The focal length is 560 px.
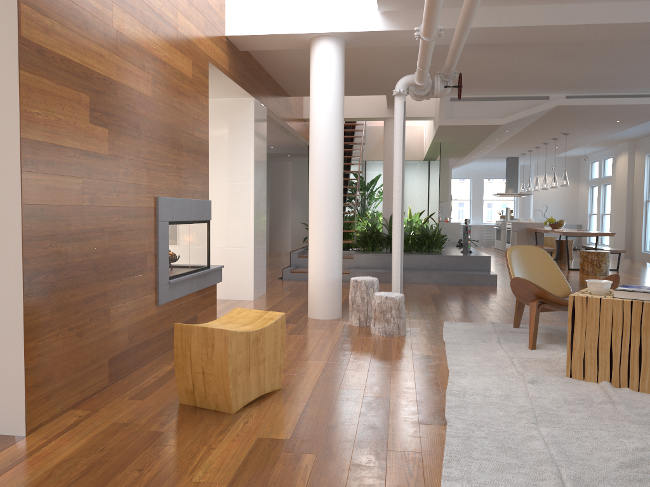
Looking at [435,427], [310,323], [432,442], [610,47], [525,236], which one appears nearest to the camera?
[432,442]

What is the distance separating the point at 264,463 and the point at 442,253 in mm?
7155

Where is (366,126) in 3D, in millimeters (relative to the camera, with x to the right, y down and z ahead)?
(1000, -2816, 13533)

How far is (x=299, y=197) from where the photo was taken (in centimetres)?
1383

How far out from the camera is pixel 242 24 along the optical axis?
203 inches

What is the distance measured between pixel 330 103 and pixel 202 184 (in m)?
1.43

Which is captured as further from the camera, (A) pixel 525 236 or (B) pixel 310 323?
(A) pixel 525 236

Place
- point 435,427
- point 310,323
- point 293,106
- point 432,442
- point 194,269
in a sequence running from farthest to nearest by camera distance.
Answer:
point 293,106
point 310,323
point 194,269
point 435,427
point 432,442

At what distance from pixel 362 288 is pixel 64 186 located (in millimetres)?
2821

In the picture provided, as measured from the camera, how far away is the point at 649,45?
5.65 m

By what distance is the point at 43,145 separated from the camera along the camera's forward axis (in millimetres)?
2572

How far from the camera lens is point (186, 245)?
4340 mm

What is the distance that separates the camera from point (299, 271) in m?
8.38

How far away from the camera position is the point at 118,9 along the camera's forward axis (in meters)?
3.23

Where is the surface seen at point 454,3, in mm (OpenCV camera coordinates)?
(1102, -2050, 4802)

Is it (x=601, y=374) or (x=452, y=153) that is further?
(x=452, y=153)

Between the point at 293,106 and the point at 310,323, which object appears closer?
the point at 310,323

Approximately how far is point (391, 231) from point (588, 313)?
5844 mm

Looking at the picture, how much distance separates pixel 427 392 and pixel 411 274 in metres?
5.01

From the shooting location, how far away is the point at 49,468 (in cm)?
218

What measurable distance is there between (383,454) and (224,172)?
4574 mm

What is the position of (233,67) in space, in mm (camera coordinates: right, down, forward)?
(-885, -1712, 5471)

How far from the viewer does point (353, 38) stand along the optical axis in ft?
17.2
